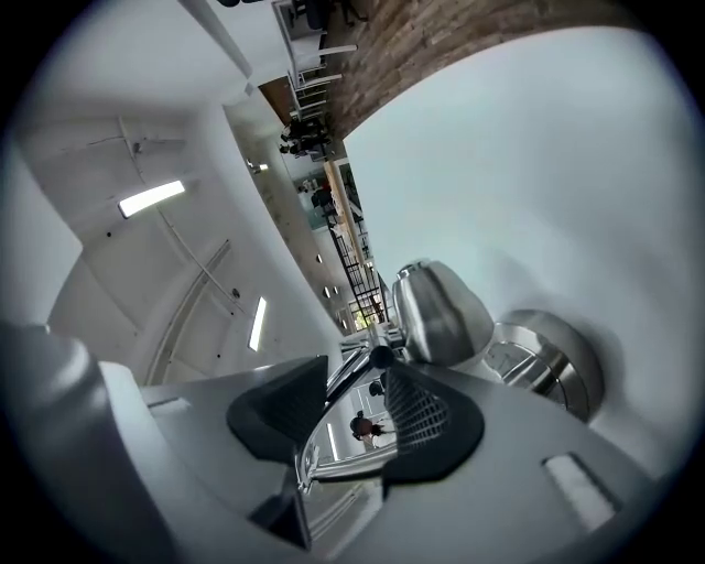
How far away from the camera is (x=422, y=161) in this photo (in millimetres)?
199

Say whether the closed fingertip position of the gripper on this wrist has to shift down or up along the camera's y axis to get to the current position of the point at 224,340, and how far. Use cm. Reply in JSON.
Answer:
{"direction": "down", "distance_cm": 115.0}

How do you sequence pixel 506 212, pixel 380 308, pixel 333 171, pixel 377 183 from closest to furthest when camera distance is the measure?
1. pixel 506 212
2. pixel 377 183
3. pixel 333 171
4. pixel 380 308

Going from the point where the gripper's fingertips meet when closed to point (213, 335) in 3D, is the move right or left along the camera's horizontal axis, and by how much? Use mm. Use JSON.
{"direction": "left", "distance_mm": 2581}

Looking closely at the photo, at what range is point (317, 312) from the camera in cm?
541.3

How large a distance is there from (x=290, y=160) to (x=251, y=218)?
3.350 m

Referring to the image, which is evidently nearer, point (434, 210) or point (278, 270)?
point (434, 210)

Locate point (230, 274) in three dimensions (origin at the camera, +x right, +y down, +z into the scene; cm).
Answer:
(-287.8, -7.0, 321.0)

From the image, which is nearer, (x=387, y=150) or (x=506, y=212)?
(x=506, y=212)

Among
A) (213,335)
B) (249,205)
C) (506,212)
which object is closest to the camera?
(506,212)

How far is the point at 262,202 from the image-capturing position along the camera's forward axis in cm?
308.4

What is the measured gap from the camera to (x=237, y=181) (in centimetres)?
264.7

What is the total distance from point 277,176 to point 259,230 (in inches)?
127.09

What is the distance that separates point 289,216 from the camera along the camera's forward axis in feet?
18.045

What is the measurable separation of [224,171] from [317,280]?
428.1 centimetres

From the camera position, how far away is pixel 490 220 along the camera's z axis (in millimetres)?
138

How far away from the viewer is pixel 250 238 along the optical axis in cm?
348.9

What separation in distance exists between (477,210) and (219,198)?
430.4cm

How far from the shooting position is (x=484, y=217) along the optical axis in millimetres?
145

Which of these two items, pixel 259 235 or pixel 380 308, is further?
pixel 380 308

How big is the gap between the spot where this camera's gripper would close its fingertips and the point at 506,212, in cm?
18.3

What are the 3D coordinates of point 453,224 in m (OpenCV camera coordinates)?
(0.130, -0.073, 0.201)

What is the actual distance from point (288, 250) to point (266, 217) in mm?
978

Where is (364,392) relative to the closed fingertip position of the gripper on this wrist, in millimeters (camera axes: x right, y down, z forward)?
(212, 3724, 4690)

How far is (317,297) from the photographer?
210.12 inches

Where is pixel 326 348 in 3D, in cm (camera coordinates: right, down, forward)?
(-113.9, 258.8, 571.2)

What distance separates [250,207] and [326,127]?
10.017 feet
